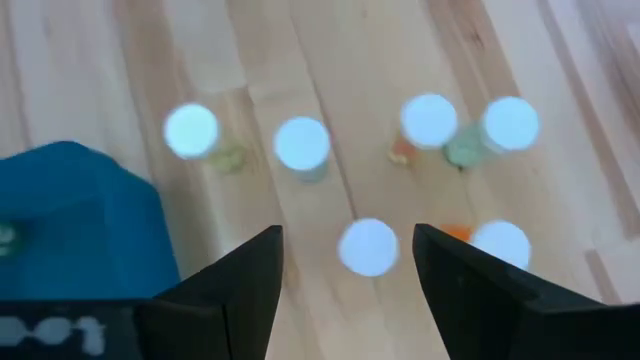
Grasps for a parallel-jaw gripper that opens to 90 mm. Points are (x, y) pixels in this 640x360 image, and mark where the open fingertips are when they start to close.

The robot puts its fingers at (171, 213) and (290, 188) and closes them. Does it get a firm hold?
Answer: No

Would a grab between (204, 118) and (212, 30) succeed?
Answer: No

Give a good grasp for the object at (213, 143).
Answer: [[189, 179], [237, 111]]

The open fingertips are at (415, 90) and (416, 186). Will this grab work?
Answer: Yes

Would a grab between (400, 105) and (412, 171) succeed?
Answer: Yes

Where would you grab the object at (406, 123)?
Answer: [[412, 78], [422, 198]]

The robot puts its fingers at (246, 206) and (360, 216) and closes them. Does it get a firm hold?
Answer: No

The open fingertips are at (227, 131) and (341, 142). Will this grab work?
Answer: No

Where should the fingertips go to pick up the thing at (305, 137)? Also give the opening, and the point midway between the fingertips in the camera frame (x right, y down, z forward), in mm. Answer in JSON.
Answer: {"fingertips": [[267, 170], [346, 142]], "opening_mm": 48, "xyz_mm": [-9, -15, 187]}

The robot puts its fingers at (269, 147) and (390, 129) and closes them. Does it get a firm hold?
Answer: No

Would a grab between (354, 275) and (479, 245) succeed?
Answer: No

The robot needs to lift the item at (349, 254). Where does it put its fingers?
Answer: [[339, 281], [385, 206]]

